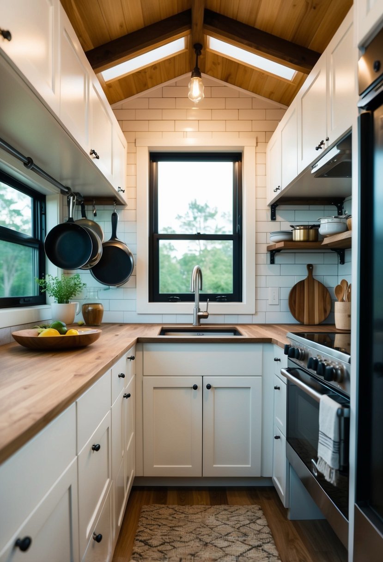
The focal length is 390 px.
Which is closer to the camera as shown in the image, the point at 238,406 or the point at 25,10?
the point at 25,10

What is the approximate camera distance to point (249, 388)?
2355mm

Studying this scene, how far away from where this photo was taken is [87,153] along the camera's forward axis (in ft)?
6.42

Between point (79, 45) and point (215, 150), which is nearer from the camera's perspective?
point (79, 45)

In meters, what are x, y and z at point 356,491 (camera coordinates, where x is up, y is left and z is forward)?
(-0.67, -0.52, 1.22)

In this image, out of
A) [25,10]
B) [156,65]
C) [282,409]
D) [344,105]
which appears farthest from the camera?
[156,65]

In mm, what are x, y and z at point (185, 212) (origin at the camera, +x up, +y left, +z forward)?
(554, 53, 3150)

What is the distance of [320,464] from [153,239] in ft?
6.98

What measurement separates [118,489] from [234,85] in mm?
2884

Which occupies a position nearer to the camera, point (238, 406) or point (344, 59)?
point (344, 59)

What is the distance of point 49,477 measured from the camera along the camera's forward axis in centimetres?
93

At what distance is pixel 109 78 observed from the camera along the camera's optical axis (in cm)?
271

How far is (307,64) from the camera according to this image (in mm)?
2400

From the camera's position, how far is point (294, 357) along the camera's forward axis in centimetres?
181

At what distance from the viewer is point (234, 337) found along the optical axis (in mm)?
2326

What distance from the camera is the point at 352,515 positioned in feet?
4.11

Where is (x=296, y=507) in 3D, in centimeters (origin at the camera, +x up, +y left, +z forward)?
(-116, -54, 199)

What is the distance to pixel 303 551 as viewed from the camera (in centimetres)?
176

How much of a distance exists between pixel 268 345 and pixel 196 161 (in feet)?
5.42

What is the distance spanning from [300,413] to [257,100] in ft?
7.85

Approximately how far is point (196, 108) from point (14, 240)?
1734mm

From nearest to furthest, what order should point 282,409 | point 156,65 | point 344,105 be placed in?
1. point 344,105
2. point 282,409
3. point 156,65

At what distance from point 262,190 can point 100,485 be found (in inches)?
93.8
